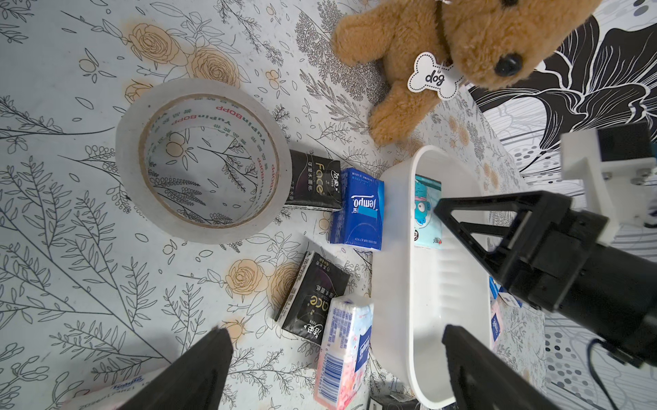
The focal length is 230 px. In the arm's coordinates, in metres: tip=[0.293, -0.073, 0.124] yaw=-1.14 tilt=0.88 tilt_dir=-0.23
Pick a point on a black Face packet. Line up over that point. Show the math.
Black Face packet: at (312, 185)
Spot straight below the gripper: (247, 295)
Offset right in the picture ≈ 0.044 m
Offset up in the picture ≈ 0.086 m
Picture right, in the arm's axes = (cos(yaw), sin(yaw)) = (cos(-1.14), sin(-1.14)) = (0.418, -0.909)
Picture up, in the arm's axes = (-sin(yaw), cos(yaw)) = (0.909, 0.418)
Move = offset right × picture right + offset up × picture up = 0.044 × (0.418, -0.909) + 0.086 × (0.909, 0.418) = (0.097, -0.004) m
New position = tip + move = (0.293, -0.073) + (0.097, -0.004) = (0.390, -0.077) m
Distance to move = √(0.097² + (-0.004)²) = 0.097 m
Lined up already (within 0.02 m)? 0.097 ≥ 0.02, so no
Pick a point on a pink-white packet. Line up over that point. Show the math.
Pink-white packet: at (346, 351)
Spot straight below the gripper: (247, 295)
Offset right in the picture ≈ 0.065 m
Offset up in the picture ≈ -0.041 m
Picture right, in the arm's axes = (cos(yaw), sin(yaw)) = (cos(-1.14), sin(-1.14)) = (0.418, -0.909)
Picture up, in the arm's axes = (-sin(yaw), cos(yaw)) = (0.909, 0.418)
Move = offset right × picture right + offset up × picture up = 0.065 × (0.418, -0.909) + (-0.041) × (0.909, 0.418) = (-0.010, -0.076) m
New position = tip + move = (0.293, -0.073) + (-0.010, -0.076) = (0.283, -0.149) m
Distance to move = √((-0.010)² + (-0.076)²) = 0.077 m
Lined up already (within 0.02 m)? 0.077 ≥ 0.02, so no
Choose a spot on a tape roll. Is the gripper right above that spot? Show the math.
Tape roll: at (202, 159)
Spot straight below the gripper: (247, 295)
Offset right in the picture ≈ -0.040 m
Offset up in the picture ≈ 0.099 m
Picture right, in the arm's axes = (cos(yaw), sin(yaw)) = (cos(-1.14), sin(-1.14)) = (0.418, -0.909)
Picture up, in the arm's axes = (-sin(yaw), cos(yaw)) = (0.909, 0.418)
Move = offset right × picture right + offset up × picture up = -0.040 × (0.418, -0.909) + 0.099 × (0.909, 0.418) = (0.073, 0.078) m
New position = tip + move = (0.293, -0.073) + (0.073, 0.078) = (0.366, 0.005) m
Distance to move = √(0.073² + 0.078²) = 0.107 m
Lined up (within 0.02 m)? 0.107 ≥ 0.02, so no
